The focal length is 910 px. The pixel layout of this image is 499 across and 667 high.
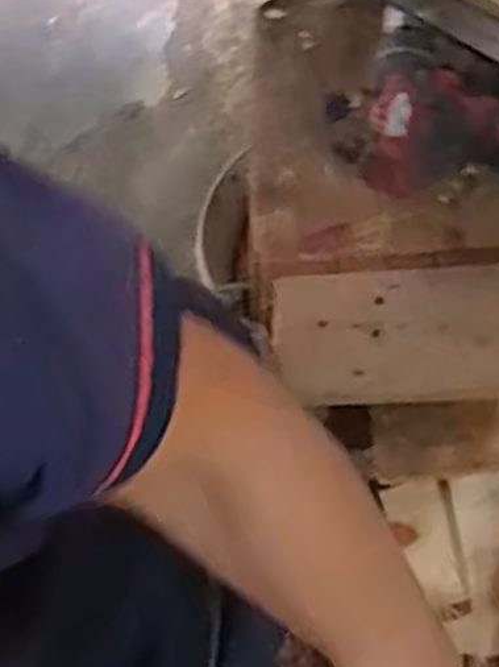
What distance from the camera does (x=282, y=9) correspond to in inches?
27.33

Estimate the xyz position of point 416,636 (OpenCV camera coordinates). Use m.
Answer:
(0.078, 0.139, 0.427)

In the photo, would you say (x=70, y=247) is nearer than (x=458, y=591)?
Yes

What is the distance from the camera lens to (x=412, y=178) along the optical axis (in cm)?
61.8

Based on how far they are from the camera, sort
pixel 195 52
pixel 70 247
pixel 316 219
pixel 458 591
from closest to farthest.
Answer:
pixel 70 247 < pixel 458 591 < pixel 316 219 < pixel 195 52

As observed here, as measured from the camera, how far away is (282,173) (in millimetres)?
669

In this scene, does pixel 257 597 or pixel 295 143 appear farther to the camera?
pixel 295 143

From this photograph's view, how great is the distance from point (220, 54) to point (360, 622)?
1.22m

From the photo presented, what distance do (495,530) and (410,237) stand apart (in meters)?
0.21

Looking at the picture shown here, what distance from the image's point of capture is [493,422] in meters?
0.57

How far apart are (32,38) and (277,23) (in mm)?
973

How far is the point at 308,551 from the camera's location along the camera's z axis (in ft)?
1.26

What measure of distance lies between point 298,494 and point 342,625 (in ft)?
0.27

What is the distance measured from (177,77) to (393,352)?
1027 mm

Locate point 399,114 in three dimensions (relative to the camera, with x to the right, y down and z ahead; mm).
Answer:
(100, -146, 591)

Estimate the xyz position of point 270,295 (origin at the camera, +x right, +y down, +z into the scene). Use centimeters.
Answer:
(1.6, -2.7, 64.8)

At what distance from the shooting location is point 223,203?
3.856 ft

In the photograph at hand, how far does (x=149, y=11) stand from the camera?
1522mm

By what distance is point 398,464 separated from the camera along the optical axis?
58.9cm

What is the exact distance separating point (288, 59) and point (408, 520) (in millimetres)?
349

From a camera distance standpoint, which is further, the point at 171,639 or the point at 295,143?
the point at 295,143

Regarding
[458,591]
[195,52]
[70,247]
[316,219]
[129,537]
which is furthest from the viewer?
[195,52]

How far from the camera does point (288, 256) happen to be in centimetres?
65.9
